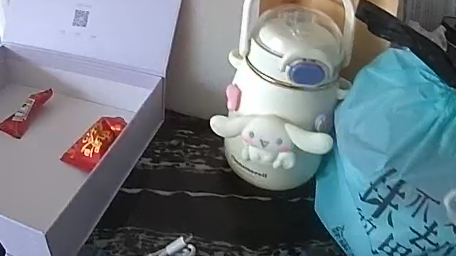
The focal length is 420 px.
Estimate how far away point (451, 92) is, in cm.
24.3
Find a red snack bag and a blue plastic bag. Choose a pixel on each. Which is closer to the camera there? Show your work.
Red snack bag: pixel (87, 150), depth ≈ 39.7 cm
Blue plastic bag: pixel (413, 141), depth ≈ 24.9 cm
Depths: 24.9 < 39.7
Closer: blue plastic bag
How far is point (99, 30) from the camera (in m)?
0.441
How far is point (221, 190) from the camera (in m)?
0.397
